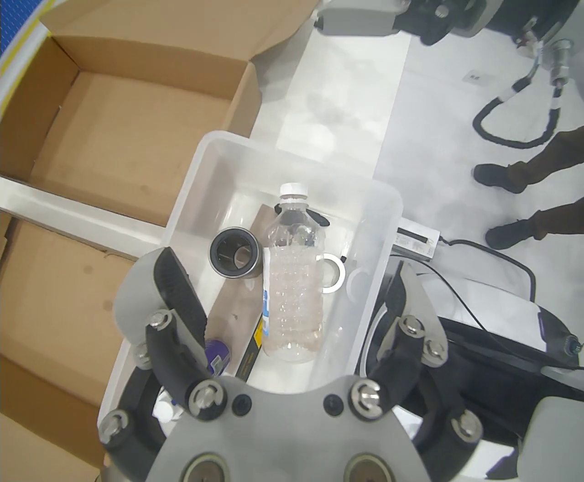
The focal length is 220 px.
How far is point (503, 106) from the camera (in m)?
1.087
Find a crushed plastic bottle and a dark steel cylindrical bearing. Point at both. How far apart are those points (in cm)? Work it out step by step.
Crushed plastic bottle: pixel (292, 283), depth ~ 20.6 cm
Dark steel cylindrical bearing: pixel (235, 253), depth ~ 24.2 cm
Offset in the image plane ~ 6.8 cm
Depth offset = 24.2 - 20.6 = 3.6 cm
Straight-line distance = sqrt(offset in the image plane**2 + depth offset**2) = sqrt(6.8**2 + 3.6**2) = 7.7 cm
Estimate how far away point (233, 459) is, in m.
0.048
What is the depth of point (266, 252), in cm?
21.2
